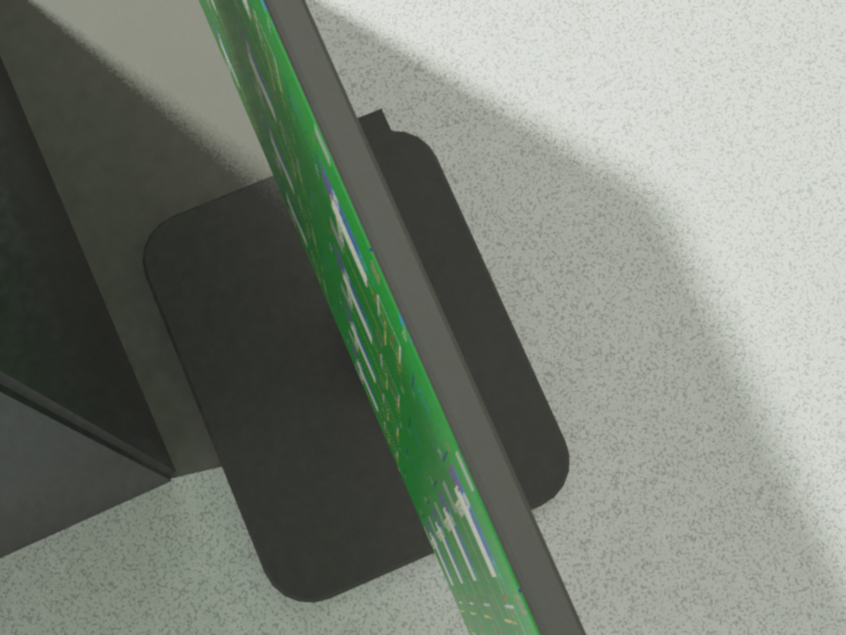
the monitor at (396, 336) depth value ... 32 cm
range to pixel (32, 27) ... 75 cm
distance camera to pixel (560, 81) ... 75 cm
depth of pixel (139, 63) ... 75 cm
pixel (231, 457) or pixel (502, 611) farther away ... Pixel (231, 457)
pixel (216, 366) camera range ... 71 cm
